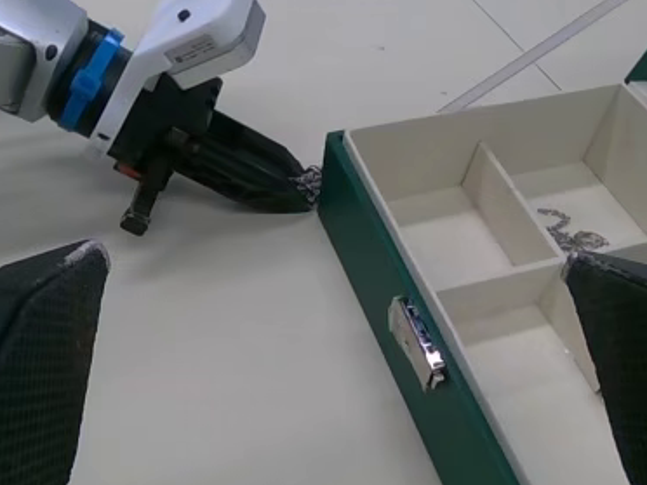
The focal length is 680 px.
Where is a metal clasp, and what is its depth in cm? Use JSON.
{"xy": [404, 320], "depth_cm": 26.0}
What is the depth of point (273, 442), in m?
0.273
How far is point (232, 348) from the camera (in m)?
0.300
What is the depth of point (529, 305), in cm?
31.4
